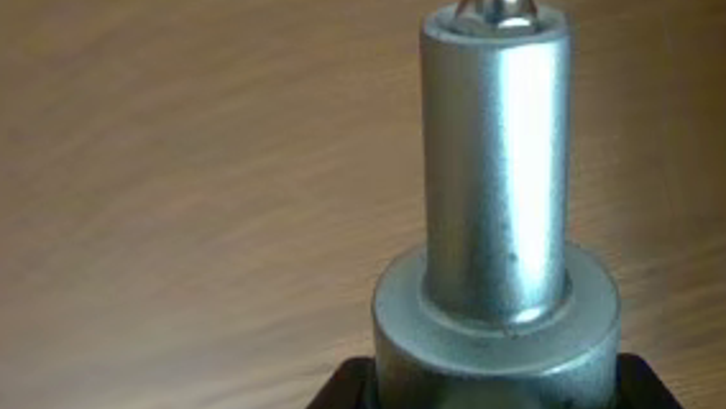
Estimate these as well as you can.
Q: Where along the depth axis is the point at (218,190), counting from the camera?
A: Roughly 11.2 in
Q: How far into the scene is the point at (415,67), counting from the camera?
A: Roughly 10.5 in
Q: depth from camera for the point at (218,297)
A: Roughly 11.6 in
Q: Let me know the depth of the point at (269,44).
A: Roughly 10.7 in
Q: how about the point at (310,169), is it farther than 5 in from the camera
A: Yes
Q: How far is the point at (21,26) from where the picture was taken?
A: Roughly 11.0 in
